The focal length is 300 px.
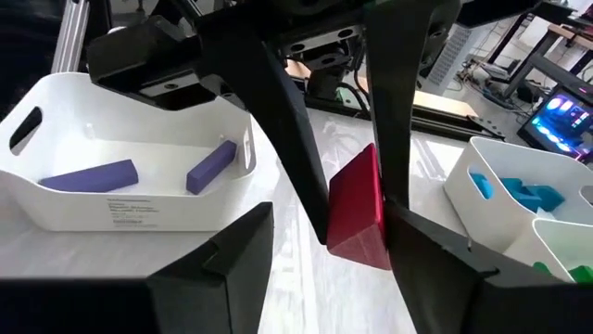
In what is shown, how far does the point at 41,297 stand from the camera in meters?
0.04

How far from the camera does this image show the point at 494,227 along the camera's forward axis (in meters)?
0.35

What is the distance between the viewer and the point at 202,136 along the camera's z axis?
37.2 centimetres

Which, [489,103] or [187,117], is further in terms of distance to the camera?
[489,103]

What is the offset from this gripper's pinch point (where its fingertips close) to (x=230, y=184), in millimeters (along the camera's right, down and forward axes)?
(-64, -4, 144)

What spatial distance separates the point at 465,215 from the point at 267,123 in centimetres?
37.2

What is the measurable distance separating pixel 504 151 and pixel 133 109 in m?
0.49

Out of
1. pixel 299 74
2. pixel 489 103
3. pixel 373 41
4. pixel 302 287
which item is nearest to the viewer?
pixel 373 41

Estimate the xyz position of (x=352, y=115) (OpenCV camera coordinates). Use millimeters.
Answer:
(105, -93, 541)

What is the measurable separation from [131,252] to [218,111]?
0.18m

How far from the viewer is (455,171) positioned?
42.2 cm

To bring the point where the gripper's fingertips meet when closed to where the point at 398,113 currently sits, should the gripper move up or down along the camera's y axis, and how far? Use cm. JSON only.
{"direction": "up", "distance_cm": 3.7}

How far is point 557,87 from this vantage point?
262.6 cm

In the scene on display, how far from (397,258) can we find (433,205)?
0.36 meters

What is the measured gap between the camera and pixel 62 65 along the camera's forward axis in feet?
1.23

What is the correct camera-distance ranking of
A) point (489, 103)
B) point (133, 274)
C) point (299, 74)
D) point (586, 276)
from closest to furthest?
1. point (133, 274)
2. point (586, 276)
3. point (299, 74)
4. point (489, 103)

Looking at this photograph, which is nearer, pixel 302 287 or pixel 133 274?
pixel 133 274

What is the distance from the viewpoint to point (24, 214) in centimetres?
26.7

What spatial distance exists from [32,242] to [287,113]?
0.898 feet

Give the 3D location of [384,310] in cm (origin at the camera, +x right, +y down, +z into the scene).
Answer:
(8.6, 13.6, 28.4)

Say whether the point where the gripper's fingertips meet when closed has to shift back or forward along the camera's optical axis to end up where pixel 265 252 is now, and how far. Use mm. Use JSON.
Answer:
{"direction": "back", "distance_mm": 18}

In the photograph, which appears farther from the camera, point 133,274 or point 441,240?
point 133,274

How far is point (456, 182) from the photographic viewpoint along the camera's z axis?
1.364 ft

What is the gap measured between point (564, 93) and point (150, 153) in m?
3.37

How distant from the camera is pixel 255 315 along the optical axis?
8.2cm

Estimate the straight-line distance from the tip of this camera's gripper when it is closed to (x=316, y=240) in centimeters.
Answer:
22.3

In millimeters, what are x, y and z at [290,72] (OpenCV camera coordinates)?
(-7, -175, 557)
